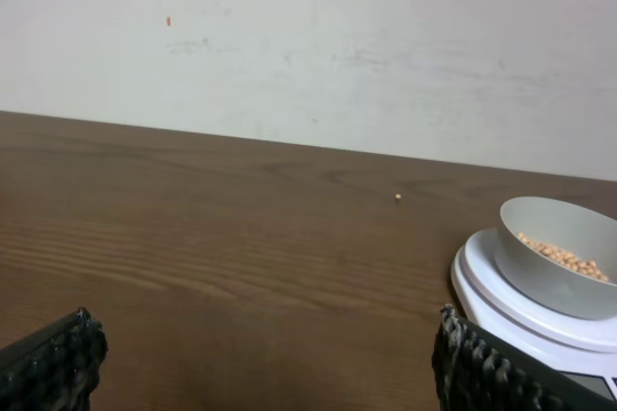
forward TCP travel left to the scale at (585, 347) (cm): 13
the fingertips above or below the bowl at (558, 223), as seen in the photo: below
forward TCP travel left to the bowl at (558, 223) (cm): 23
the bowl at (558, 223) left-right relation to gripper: right
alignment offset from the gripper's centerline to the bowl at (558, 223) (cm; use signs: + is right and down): (27, 9)
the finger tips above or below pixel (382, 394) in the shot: above
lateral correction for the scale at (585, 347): right
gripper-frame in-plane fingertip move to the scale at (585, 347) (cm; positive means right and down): (23, 14)
